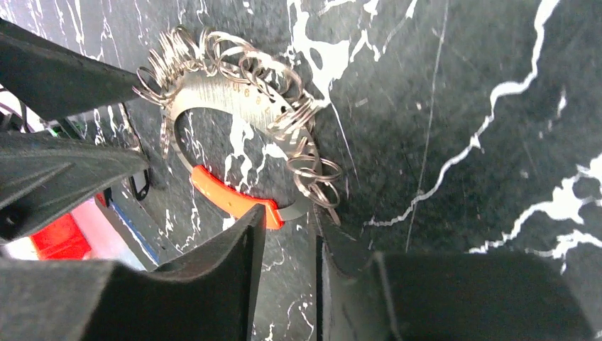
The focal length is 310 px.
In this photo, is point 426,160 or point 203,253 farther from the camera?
point 426,160

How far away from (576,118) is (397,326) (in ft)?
0.254

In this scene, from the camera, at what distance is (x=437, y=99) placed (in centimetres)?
9.8

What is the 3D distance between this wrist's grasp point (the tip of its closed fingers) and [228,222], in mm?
80

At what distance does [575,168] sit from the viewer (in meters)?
0.082

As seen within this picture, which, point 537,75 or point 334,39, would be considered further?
point 334,39

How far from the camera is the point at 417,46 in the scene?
0.096 m

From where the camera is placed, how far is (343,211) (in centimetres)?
14.1

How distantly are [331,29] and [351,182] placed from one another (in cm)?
6.1

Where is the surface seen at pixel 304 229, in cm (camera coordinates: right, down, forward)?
(0.1, 3.0, 16.4)

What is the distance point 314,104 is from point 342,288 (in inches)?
3.35

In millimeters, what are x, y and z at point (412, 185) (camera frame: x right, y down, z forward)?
(41, 4, 114)

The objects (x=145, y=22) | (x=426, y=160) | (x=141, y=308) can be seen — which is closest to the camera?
(x=141, y=308)

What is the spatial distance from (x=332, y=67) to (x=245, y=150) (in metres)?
0.075

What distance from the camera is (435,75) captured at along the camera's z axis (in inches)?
3.76

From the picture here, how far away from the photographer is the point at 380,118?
0.113 m

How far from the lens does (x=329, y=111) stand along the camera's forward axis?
0.413 feet

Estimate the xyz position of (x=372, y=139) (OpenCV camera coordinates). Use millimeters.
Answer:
(27, -13, 118)

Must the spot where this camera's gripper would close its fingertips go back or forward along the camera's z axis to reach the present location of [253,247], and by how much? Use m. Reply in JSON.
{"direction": "back", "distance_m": 0.022}

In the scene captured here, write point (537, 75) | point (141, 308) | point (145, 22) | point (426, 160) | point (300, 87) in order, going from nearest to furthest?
point (141, 308) → point (537, 75) → point (426, 160) → point (300, 87) → point (145, 22)

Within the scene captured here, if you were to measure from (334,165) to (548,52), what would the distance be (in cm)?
8.0

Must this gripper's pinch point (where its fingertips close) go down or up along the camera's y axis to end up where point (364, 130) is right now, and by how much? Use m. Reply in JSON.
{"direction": "up", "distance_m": 0.034}

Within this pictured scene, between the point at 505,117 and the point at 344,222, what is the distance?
7.8 cm

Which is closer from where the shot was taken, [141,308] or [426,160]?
[141,308]

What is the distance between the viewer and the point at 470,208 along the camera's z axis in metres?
0.104

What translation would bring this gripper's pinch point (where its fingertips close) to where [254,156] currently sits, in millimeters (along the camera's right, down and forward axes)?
(-18, -27, 19)

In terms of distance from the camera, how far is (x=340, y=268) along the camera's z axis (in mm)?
69
